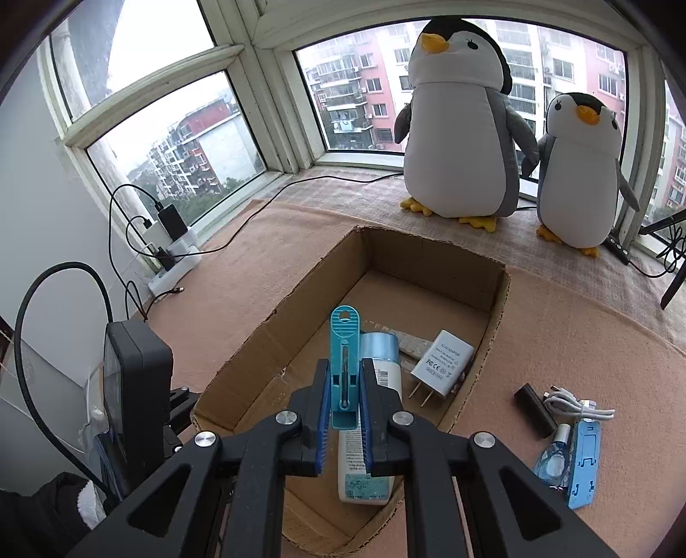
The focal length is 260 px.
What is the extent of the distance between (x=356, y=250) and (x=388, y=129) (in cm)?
35.5

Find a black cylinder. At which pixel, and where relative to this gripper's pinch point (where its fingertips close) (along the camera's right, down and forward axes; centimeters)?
(533,410), offset (15.4, 5.6, 3.3)

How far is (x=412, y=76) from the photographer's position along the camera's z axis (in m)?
0.251

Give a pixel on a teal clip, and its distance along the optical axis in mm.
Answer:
[344,335], 112 mm

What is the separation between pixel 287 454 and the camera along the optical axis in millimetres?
65

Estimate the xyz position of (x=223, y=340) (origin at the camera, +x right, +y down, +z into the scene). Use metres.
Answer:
(-0.155, 0.054, 0.312)

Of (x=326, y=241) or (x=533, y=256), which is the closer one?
(x=533, y=256)

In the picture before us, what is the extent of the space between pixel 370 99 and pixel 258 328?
19.51 inches

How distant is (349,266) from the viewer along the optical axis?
289 mm

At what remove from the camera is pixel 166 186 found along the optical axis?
1.443 ft

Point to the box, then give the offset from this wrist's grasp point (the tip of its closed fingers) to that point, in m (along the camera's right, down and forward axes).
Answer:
[429, 256], offset (0.084, -0.077, 0.122)

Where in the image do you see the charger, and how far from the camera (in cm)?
(442, 360), 19.8 cm

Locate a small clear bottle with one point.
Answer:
[553,454]

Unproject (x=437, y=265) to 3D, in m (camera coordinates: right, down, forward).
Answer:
(0.093, -0.032, 0.250)

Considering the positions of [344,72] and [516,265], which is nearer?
[516,265]

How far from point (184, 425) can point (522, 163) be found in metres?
0.485

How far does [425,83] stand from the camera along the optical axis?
9.42 inches

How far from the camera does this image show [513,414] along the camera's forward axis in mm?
176

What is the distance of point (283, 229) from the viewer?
439 mm

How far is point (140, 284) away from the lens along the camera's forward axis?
40.5 centimetres

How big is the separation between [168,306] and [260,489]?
0.455m

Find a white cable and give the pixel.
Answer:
(574,403)

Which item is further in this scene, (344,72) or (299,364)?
(344,72)
